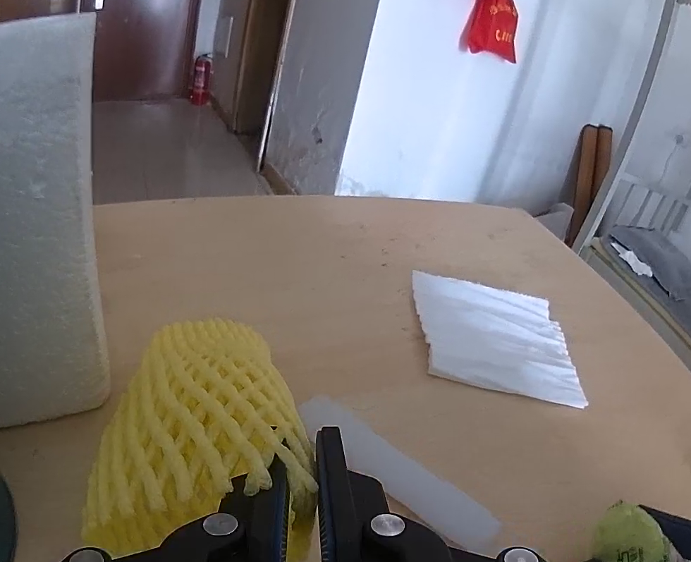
> depth of pixel (259,207)
[inches]
around 14.2 inches
> depth of the tiled corridor at (157,155)
[inches]
around 91.2 inches
> depth of pixel (86,194)
[inches]
around 4.6 inches
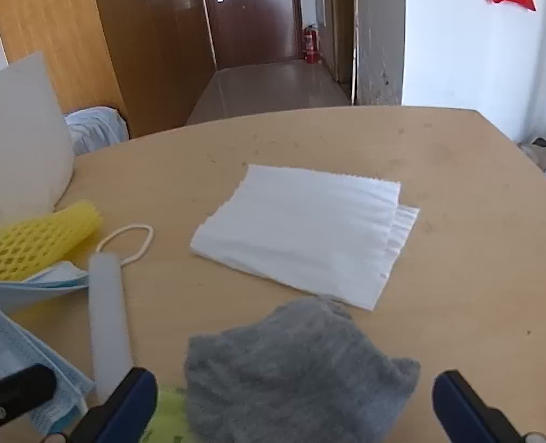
> depth of the round wooden table at (510,244)
[inches]
around 7.2 inches
> depth of pixel (138,139)
[inches]
around 15.1 inches
> depth of pixel (434,163)
[inches]
around 10.3 inches
